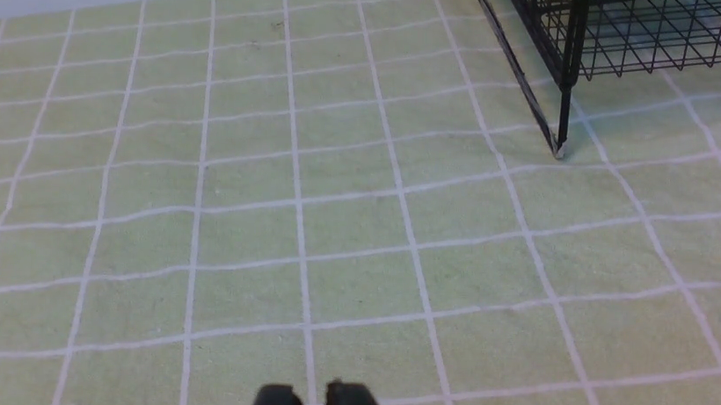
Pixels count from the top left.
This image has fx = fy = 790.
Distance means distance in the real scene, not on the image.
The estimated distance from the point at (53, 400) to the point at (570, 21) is 26.8 centimetres.
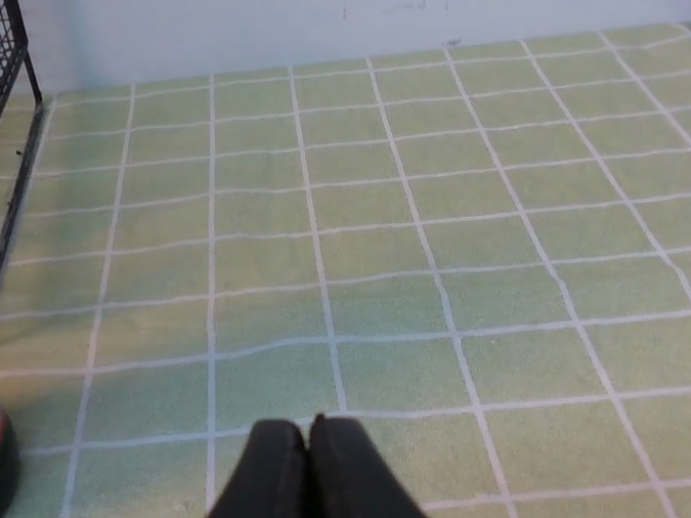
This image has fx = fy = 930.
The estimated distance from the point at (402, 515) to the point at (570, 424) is 25.1 centimetres.
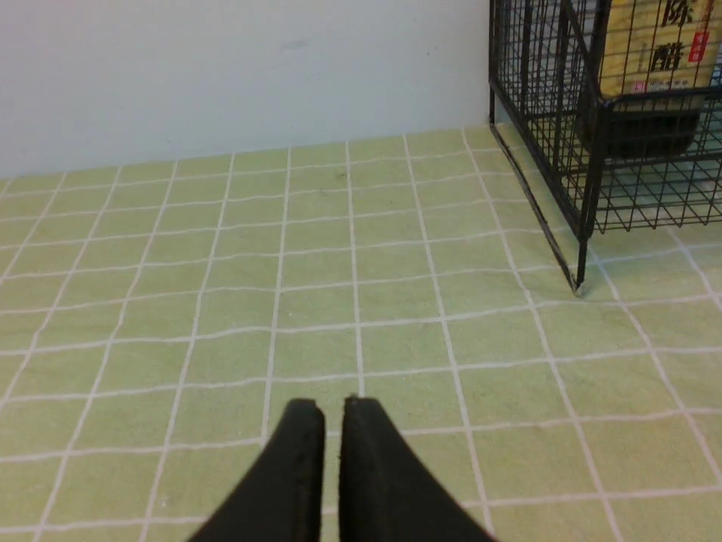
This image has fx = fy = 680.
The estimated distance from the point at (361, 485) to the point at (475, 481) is 22.2 centimetres.
